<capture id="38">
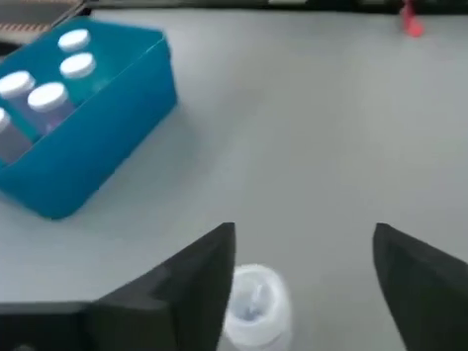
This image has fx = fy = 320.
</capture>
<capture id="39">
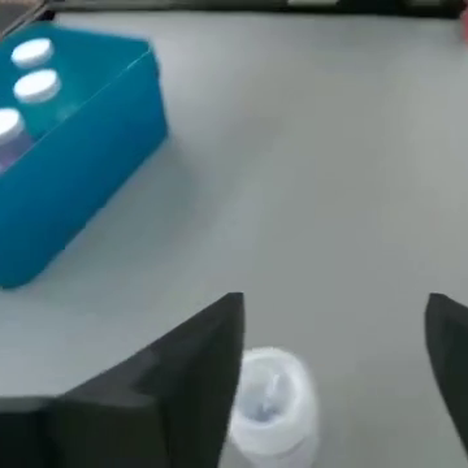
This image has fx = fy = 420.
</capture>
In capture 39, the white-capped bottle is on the left.
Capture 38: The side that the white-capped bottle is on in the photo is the left.
